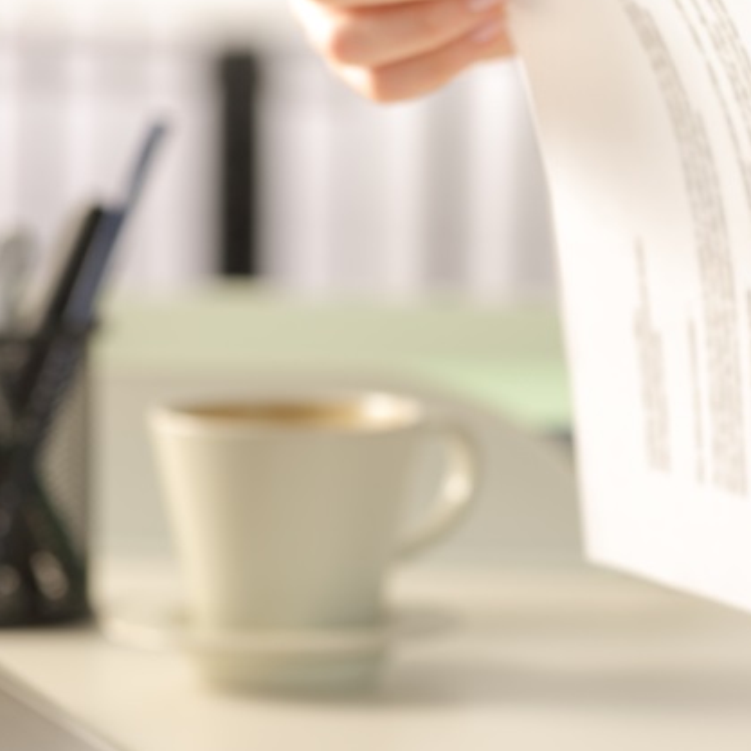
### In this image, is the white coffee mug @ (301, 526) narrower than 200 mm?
Yes

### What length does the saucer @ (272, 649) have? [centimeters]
Somewhere around 10.9 cm.

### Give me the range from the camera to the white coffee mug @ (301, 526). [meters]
It's 1.150 m away.

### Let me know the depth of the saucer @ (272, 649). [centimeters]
112.5 cm.

